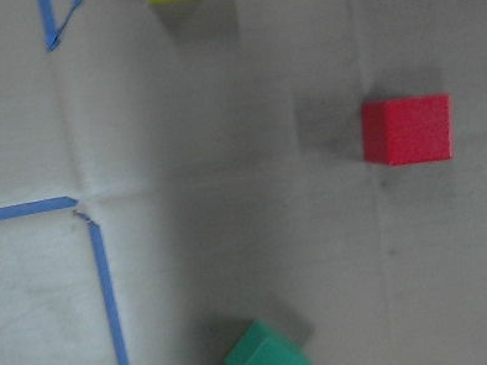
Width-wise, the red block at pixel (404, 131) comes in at 1.8 inches.
